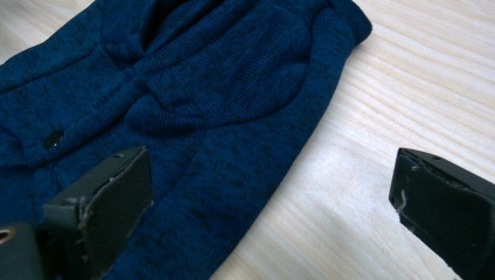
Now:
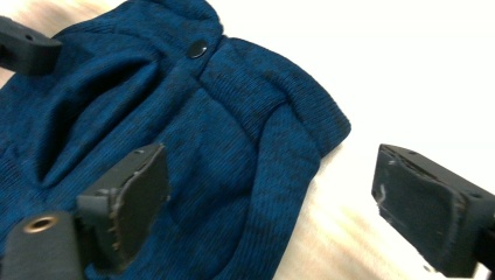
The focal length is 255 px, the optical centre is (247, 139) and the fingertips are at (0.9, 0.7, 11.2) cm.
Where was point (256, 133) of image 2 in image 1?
[310, 21]
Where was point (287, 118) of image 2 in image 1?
[331, 13]
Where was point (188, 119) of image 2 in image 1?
[259, 13]
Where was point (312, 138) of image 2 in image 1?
[349, 25]
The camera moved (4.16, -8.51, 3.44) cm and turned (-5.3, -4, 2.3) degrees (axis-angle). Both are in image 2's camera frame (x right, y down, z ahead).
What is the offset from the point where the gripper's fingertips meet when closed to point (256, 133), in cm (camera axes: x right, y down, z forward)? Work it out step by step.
Match in image 1: (310, 21)
Lens distortion: small
With the camera's turn undone = (310, 21) rotated by (5.3, 4, -2.3) degrees = (327, -15)
Disparity in y = -15 - 133 = -148 px
Pixels from centre = -15 - 139 = -154 px
Depth = (focal length * move down - pixels from centre * move ahead) / disparity = (255 * (-8.51) - (-154) * 3.44) / (-148) = (-2170.05 - (-529.76)) / (-148) = -1640.29 / (-148) = 11.1 cm
Right of the camera = (x - centre x) * depth / focal length = (256 - 247) * 11.1 / 255 = 0.4 cm
Down from the camera = (y - centre y) * depth / focal length = (133 - 139) * 11.1 / 255 = -0.3 cm
Offset = (right, down, depth) - fingertips = (0.4, -0.3, 11.1) - (0.9, 0.7, 11.2) = (-0.5, -1.0, -0.1) cm
If I closed now, would that point be between the fingertips? yes
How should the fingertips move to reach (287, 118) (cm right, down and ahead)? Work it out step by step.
Match in image 1: (331, 13)
Lens distortion: small
With the camera's turn undone = (331, 13) rotated by (5.3, 4, -2.3) degrees = (350, -26)
Disparity in y = -26 - 118 = -144 px
Pixels from centre = -26 - 139 = -165 px
Depth = (focal length * move down - pixels from centre * move ahead) / disparity = (255 * (-8.51) - (-165) * 3.44) / (-144) = (-2170.05 - (-567.6)) / (-144) = -1602.45 / (-144) = 11.1 cm
Right of the camera = (x - centre x) * depth / focal length = (287 - 247) * 11.1 / 255 = 1.7 cm
Down from the camera = (y - centre y) * depth / focal length = (118 - 139) * 11.1 / 255 = -0.9 cm
Offset = (right, down, depth) - fingertips = (1.7, -0.9, 11.1) - (0.9, 0.7, 11.2) = (0.8, -1.6, -0.1) cm
If I closed now, would that point be between the fingertips? maybe
